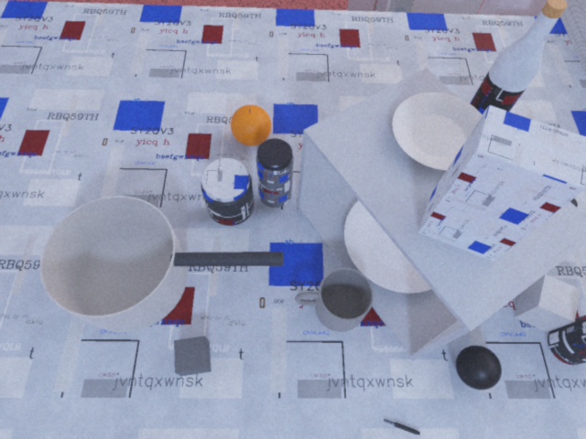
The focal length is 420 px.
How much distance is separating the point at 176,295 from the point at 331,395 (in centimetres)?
30.1

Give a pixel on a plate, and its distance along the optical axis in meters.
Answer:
(434, 127), 0.612 meters

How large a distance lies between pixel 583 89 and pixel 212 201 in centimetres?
90.7

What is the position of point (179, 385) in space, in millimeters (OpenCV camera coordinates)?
(-180, 263, 661)

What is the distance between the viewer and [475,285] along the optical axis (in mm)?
508

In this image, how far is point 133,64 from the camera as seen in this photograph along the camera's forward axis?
3.182 ft

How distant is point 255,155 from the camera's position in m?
0.865

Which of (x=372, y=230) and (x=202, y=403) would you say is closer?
(x=202, y=403)

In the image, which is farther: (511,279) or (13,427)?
(13,427)

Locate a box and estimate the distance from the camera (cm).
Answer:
(504, 183), 40.1 cm

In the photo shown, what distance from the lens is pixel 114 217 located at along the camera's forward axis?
0.730 m

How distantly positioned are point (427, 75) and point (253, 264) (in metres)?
0.406

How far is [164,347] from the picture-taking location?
0.686 metres

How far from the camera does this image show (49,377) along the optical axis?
660 millimetres

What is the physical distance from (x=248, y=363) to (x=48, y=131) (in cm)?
63.9

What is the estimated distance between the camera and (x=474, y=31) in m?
1.061

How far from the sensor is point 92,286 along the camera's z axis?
28.53 inches

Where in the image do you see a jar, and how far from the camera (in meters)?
[275, 172], 0.700 meters

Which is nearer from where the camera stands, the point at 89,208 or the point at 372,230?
the point at 89,208

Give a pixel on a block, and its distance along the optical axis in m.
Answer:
[192,356], 0.636 m

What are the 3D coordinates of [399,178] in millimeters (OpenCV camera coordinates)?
(147, -56, 575)
